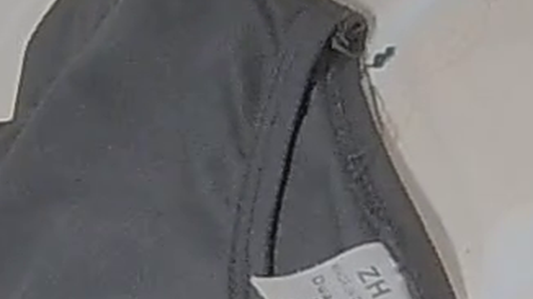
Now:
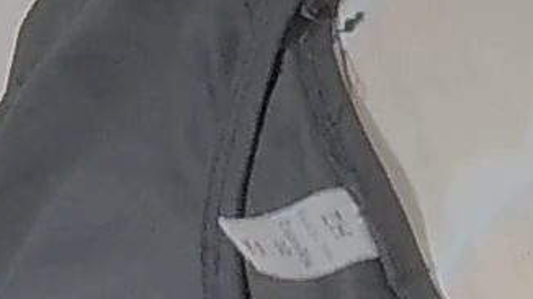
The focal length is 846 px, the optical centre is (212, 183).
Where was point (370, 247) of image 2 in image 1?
out of view
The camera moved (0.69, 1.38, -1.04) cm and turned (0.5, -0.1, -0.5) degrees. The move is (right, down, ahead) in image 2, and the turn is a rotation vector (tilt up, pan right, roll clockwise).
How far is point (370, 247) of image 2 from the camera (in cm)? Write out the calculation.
Same point in image 1: out of view, so can't triangulate
Depth by eye ≈ 18.9 cm
